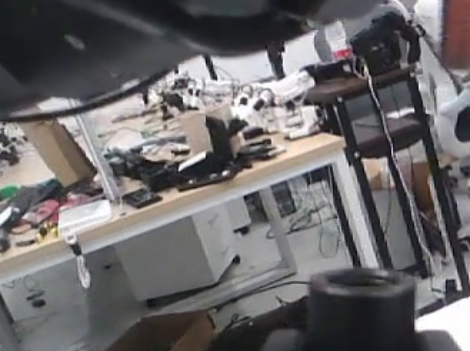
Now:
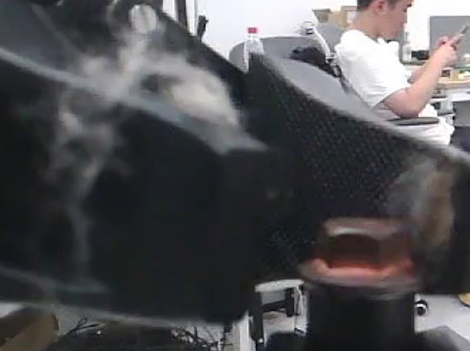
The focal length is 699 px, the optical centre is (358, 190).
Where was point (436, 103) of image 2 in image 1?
out of view
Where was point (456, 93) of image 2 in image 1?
out of view
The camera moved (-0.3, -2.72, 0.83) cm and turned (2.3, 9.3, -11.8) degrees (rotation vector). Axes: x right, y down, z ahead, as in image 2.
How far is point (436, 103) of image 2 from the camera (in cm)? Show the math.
Same point in image 1: out of view, so can't triangulate
Depth ≈ 333.8 cm
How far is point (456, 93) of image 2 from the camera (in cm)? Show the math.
Same point in image 1: out of view, so can't triangulate
Depth ≈ 345.6 cm
